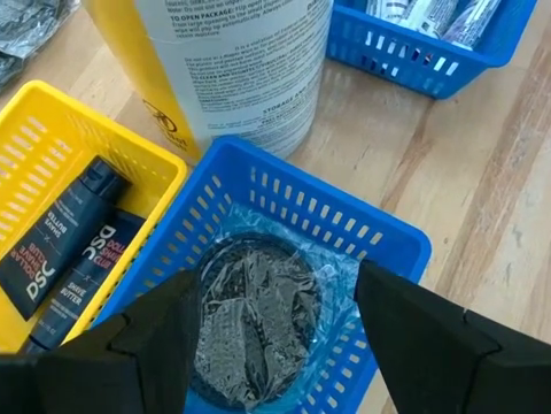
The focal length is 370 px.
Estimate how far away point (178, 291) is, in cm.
8.5
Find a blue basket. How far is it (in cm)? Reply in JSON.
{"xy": [396, 53], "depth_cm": 21.6}
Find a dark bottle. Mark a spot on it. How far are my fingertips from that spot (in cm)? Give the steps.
Where the fingertips would meet: at (277, 276), depth ≈ 11.0 cm
Dark bottle: at (39, 258), depth ≈ 22.1 cm
Ahead = object depth − fingertip depth = 22.1 − 11.0 = 11.1 cm
Right of the fingertips ≈ -13.1 cm
Down from the fingertips ≈ 0.9 cm
Straight-line distance = √(ahead² + right² + down²) = √(11.1² + (-13.1)² + 0.9²) = 17.2 cm
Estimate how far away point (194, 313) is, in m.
0.09
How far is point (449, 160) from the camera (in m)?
0.23
